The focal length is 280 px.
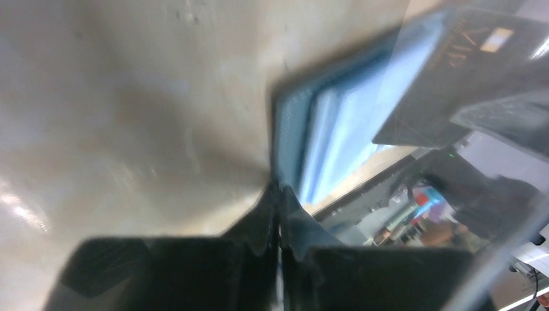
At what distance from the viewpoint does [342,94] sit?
0.338ft

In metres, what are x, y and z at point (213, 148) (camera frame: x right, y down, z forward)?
(-0.023, -0.002, 0.101)

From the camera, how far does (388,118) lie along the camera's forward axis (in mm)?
150

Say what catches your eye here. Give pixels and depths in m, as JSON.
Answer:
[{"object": "credit card", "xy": [447, 70], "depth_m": 0.140}, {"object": "tabletop", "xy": [97, 97], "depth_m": 0.062}]

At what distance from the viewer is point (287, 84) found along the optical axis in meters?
0.10

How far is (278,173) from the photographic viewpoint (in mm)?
138

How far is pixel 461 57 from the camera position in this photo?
13.5cm

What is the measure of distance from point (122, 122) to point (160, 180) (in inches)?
1.20

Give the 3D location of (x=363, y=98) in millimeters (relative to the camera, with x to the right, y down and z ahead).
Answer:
(35, -23, 115)

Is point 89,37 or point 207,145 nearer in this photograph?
point 89,37

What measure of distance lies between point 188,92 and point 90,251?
0.05 meters

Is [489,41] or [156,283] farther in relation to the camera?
[489,41]

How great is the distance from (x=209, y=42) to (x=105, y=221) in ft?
0.23

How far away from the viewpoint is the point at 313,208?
0.25 metres

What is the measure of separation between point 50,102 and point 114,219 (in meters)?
0.05

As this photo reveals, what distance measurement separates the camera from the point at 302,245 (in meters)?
0.07

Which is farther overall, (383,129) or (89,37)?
(383,129)

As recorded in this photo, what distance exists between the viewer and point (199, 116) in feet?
0.28
